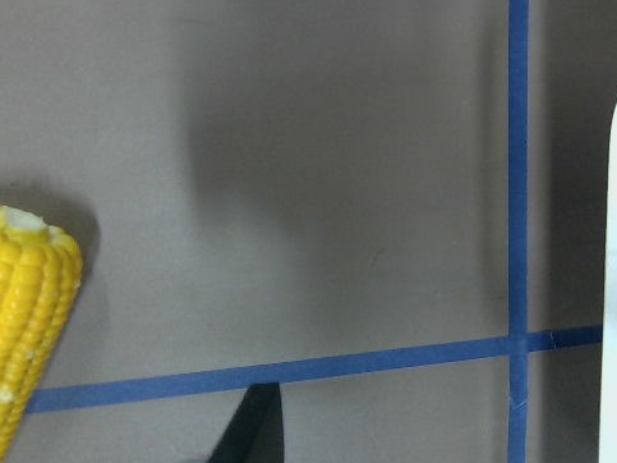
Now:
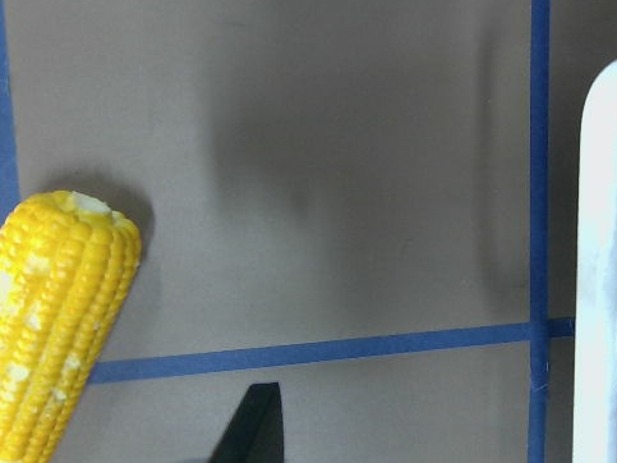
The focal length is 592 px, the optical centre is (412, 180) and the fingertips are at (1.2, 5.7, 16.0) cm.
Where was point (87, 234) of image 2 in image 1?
[16, 255]
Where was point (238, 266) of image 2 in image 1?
[195, 283]
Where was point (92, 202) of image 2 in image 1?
[25, 218]
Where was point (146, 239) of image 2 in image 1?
[89, 256]
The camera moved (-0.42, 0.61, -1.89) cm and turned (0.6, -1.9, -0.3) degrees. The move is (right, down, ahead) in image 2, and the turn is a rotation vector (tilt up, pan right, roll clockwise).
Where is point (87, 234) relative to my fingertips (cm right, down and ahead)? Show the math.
Same point in image 1: (16, 255)
Lens distortion: small
Corrected for the turn = (16, 255) rotated by (-0.6, 1.9, 0.3) degrees = (43, 258)
Parallax in x = 43 - 87 = -44 px
Pixels from centre = 43 - 412 = -369 px
Depth = (focal length × move right - pixels from centre × move ahead) / parallax = (592 × (-0.42) - (-369) × (-1.89)) / (-44) = (-248.64 - 697.41) / (-44) = -946.05 / (-44) = 21.5 cm
Right of the camera = (x - centre x) × depth / focal length = (87 - 412) × 21.5 / 592 = -11.8 cm
Down from the camera = (y - centre y) × depth / focal length = (234 - 180) × 21.5 / 592 = 2.0 cm
Offset = (right, down, depth) - fingertips = (-11.8, 2.0, 21.5) - (1.2, 5.7, 16.0) = (-13.0, -3.7, 5.5) cm
Between the fingers? no
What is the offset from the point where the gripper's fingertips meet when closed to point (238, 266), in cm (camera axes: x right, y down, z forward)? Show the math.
Same point in image 1: (195, 283)
Lens distortion: small
Corrected for the turn = (195, 283) rotated by (-0.6, 1.9, 0.3) degrees = (216, 287)
Parallax in x = 216 - 238 = -22 px
Pixels from centre = 216 - 412 = -196 px
Depth = (focal length × move right - pixels from centre × move ahead) / parallax = (592 × (-0.42) - (-196) × (-1.89)) / (-22) = (-248.64 - 370.44) / (-22) = -619.08 / (-22) = 28.1 cm
Right of the camera = (x - centre x) × depth / focal length = (238 - 412) × 28.1 / 592 = -8.3 cm
Down from the camera = (y - centre y) × depth / focal length = (266 - 180) × 28.1 / 592 = 4.1 cm
Offset = (right, down, depth) - fingertips = (-8.3, 4.1, 28.1) - (1.2, 5.7, 16.0) = (-9.5, -1.6, 12.1) cm
Between the fingers? no
